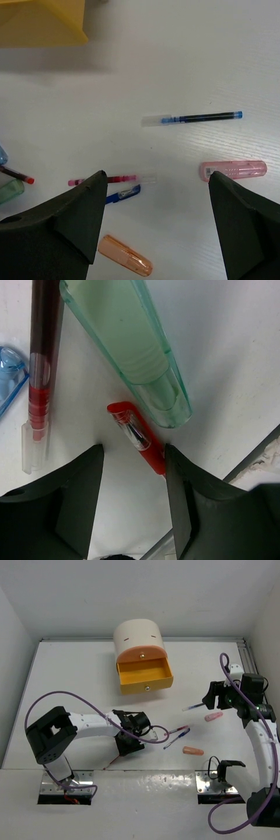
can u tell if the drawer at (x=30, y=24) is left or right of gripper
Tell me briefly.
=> Confirmed: left.
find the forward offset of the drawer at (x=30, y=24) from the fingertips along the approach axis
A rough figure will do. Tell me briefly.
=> Around 15 cm to go.
